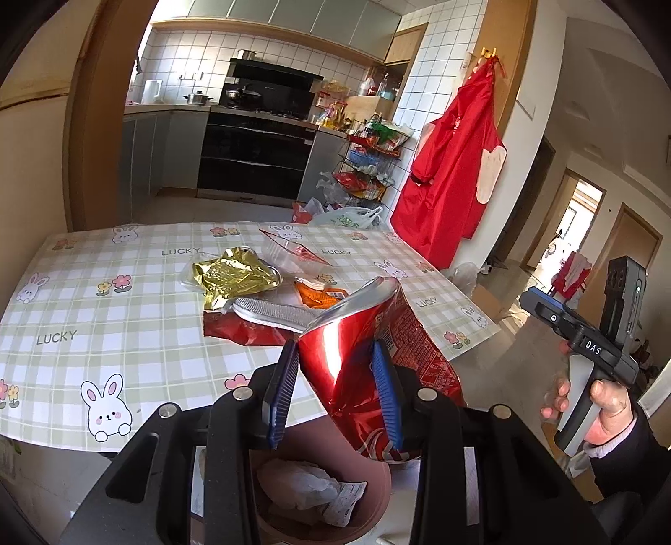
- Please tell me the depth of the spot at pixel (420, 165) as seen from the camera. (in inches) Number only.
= 41.1
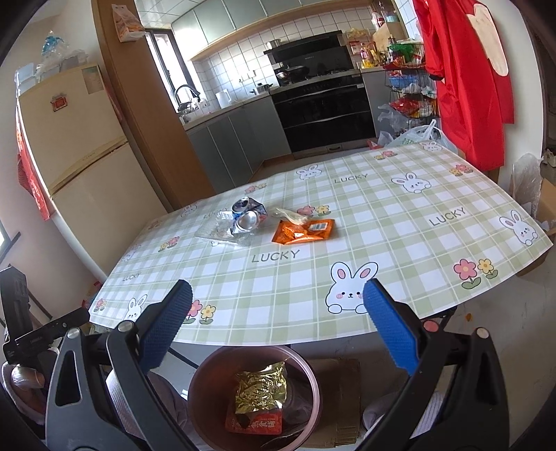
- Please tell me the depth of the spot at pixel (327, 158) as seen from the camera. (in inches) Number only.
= 79.2
